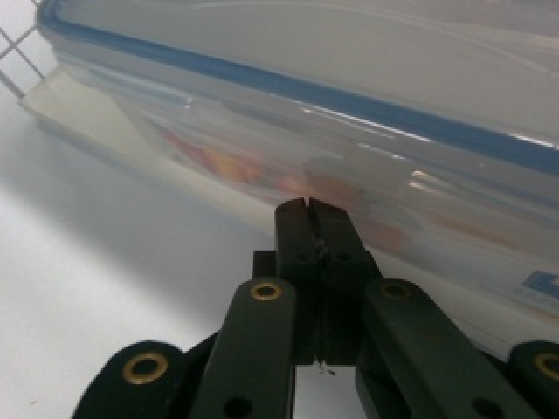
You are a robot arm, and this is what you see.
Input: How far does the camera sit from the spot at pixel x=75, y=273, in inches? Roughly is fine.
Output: About 6 inches from the camera.
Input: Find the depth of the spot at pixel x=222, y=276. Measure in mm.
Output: The camera is 150 millimetres from the spot at pixel x=222, y=276.
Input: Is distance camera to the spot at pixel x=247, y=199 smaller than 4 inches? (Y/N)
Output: N.
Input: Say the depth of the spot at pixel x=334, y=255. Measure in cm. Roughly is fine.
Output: Close to 8 centimetres.
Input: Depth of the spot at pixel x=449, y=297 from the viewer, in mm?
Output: Depth: 113 millimetres.
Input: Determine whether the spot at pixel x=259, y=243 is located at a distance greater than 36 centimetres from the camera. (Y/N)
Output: N.
